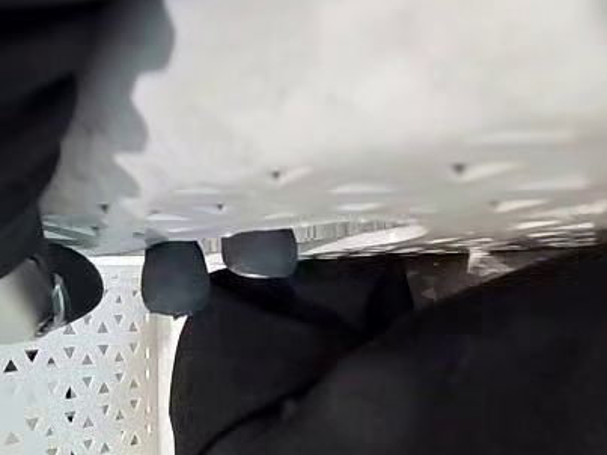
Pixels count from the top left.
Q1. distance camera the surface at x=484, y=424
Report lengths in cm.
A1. 13.5 centimetres.

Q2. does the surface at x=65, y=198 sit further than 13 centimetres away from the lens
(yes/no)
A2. No.

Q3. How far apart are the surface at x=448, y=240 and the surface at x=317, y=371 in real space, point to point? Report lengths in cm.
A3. 6.7 centimetres.

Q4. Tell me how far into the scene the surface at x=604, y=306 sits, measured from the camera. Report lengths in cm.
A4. 14.3 centimetres.

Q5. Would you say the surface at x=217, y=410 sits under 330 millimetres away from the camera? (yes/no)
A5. Yes.

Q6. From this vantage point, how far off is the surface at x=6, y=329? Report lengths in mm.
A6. 76 millimetres.

